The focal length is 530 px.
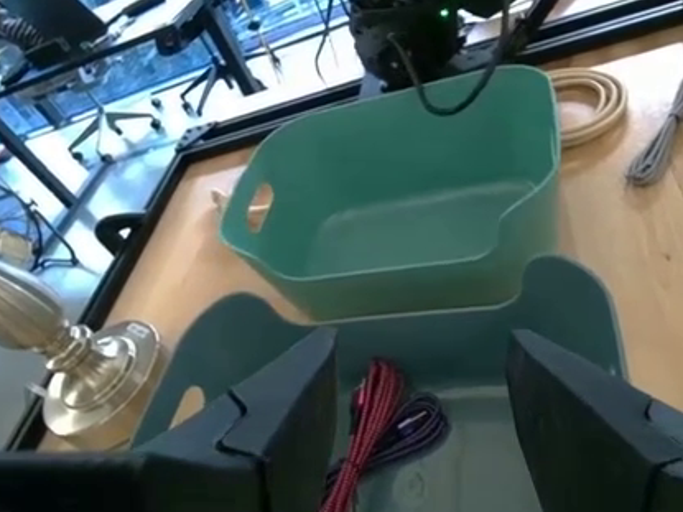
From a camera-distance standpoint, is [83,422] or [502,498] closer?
[502,498]

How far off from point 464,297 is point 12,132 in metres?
3.274

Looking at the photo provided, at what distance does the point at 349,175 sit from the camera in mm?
564

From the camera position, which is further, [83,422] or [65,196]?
[65,196]

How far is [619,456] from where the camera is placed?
0.063 meters

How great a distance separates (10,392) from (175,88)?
7.848ft

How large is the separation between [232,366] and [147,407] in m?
0.074

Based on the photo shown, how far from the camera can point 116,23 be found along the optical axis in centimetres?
223.6

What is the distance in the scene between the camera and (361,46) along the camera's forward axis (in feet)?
1.854

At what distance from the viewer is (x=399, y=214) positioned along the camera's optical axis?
0.563m

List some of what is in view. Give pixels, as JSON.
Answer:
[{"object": "black wire", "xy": [412, 430]}]

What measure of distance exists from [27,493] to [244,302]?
1.188 ft

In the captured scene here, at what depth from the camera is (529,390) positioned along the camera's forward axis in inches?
3.57

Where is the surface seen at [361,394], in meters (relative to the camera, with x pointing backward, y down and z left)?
(-0.385, 0.100, -0.015)

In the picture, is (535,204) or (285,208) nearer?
(535,204)

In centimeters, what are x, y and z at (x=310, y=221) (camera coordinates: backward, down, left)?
(-56.2, -3.6, 3.2)

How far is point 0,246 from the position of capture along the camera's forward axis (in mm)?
2676

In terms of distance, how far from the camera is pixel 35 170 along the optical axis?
310.3cm
